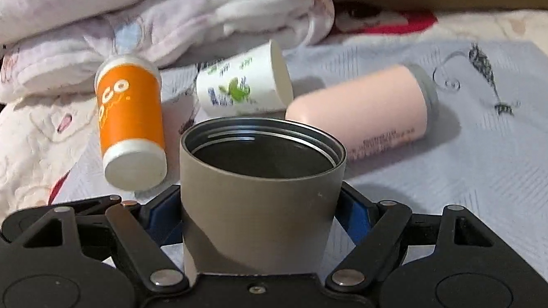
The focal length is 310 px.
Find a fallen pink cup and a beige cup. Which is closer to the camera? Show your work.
Fallen pink cup: at (360, 114), depth: about 20.7 cm
Beige cup: at (262, 184), depth: about 10.3 cm
Comparison: 10.3 < 20.7
Closer to the camera: beige cup
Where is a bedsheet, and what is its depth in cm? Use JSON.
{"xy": [488, 162], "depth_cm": 19.8}
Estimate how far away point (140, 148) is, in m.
0.242
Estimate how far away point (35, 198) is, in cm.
32.2
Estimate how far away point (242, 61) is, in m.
0.275
